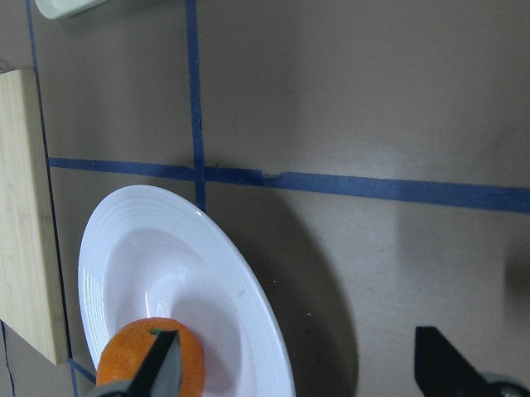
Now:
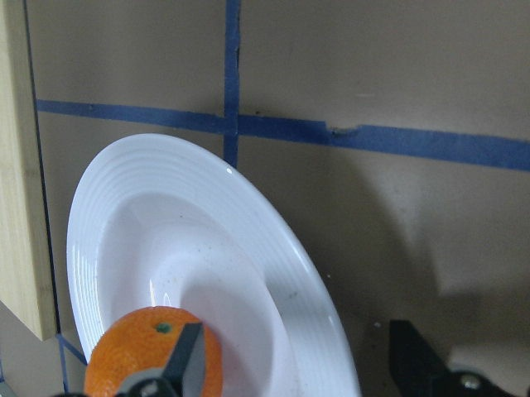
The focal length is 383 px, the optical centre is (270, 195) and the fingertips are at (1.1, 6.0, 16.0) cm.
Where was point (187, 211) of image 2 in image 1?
[171, 241]
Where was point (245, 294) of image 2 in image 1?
[218, 304]
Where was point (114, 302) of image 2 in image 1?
[118, 317]
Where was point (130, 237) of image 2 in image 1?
[128, 264]
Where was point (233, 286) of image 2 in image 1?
[209, 298]
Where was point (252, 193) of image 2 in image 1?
[212, 225]
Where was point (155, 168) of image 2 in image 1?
[144, 210]
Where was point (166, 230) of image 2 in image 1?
[156, 257]
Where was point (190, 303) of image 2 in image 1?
[178, 314]
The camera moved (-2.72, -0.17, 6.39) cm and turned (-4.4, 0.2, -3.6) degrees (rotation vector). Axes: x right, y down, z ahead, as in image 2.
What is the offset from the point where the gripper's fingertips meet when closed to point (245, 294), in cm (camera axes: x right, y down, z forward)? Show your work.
Same point in image 1: (218, 304)
Lens distortion: small
Corrected for the turn = (218, 304) rotated by (4.4, -0.2, 3.6) degrees = (212, 269)
Disparity in x = 212 − 245 = -33 px
Pixels from centre = 212 − 270 = -58 px
Depth = (focal length × move right − pixels from centre × move ahead) / disparity = (383 × (-2.72) − (-58) × 6.39) / (-33) = (-1041.76 − (-370.62)) / (-33) = -671.14 / (-33) = 20.3 cm
Right of the camera = (x − centre x) × depth / focal length = (245 − 270) × 20.3 / 383 = -1.3 cm
Down from the camera = (y − centre y) × depth / focal length = (294 − 195) × 20.3 / 383 = 5.2 cm
From the fingertips = (right, down, depth) − fingertips = (-1.3, 5.2, 20.3) − (1.1, 6.0, 16.0) = (-2.4, -0.8, 4.3) cm
Between the fingers? no
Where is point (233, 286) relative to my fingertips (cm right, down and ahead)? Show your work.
Same point in image 1: (209, 298)
Lens distortion: small
Corrected for the turn = (209, 298) rotated by (4.4, -0.2, 3.6) degrees = (203, 263)
Disparity in x = 203 − 233 = -30 px
Pixels from centre = 203 − 270 = -67 px
Depth = (focal length × move right − pixels from centre × move ahead) / disparity = (383 × (-2.72) − (-67) × 6.39) / (-30) = (-1041.76 − (-428.13)) / (-30) = -613.63 / (-30) = 20.5 cm
Right of the camera = (x − centre x) × depth / focal length = (233 − 270) × 20.5 / 383 = -2.0 cm
Down from the camera = (y − centre y) × depth / focal length = (286 − 195) × 20.5 / 383 = 4.9 cm
From the fingertips = (right, down, depth) − fingertips = (-2.0, 4.9, 20.5) − (1.1, 6.0, 16.0) = (-3.1, -1.1, 4.5) cm
Between the fingers? no
